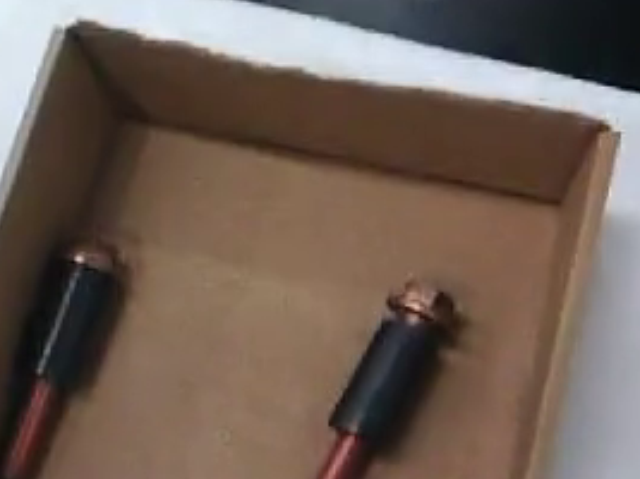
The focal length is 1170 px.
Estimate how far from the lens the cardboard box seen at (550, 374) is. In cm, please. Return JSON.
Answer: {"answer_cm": 30.0}
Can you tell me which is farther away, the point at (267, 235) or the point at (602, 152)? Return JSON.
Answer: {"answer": "point at (267, 235)"}
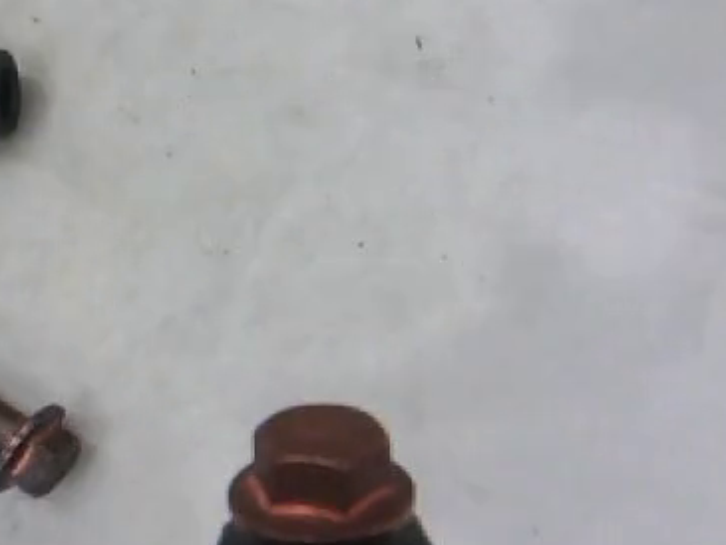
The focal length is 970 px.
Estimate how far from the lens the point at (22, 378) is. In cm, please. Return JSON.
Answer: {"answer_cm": 20.1}
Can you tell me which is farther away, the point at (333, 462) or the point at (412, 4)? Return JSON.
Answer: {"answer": "point at (412, 4)"}
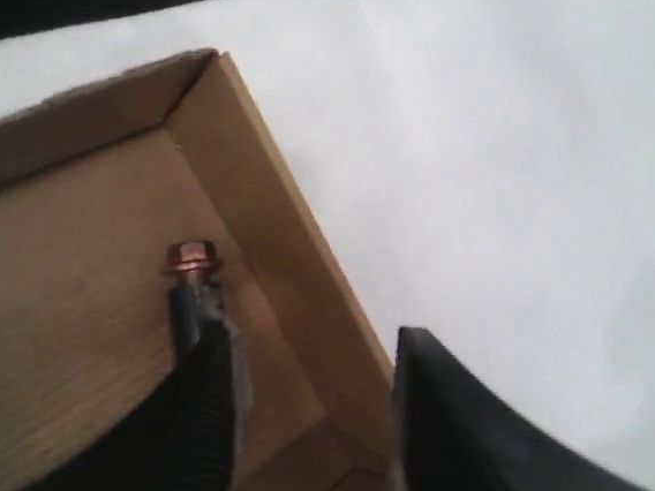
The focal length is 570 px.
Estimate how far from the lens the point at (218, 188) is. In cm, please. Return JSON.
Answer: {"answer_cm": 21.9}
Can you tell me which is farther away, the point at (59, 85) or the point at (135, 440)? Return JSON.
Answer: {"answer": "point at (59, 85)"}
